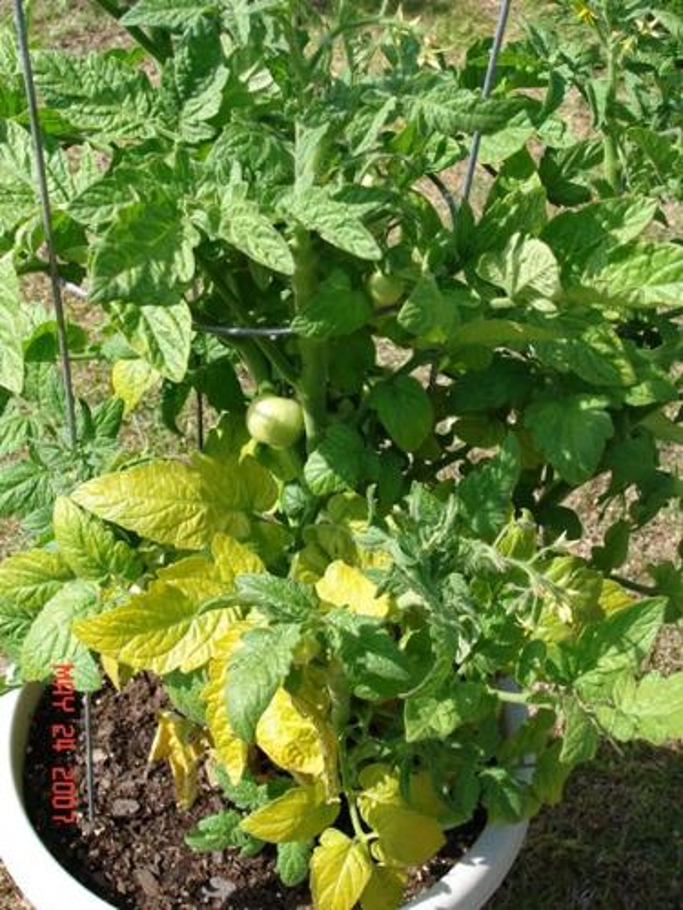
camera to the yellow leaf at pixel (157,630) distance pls 45.6 inches
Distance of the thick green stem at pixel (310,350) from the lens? 46.0 inches
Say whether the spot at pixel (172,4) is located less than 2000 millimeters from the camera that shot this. yes
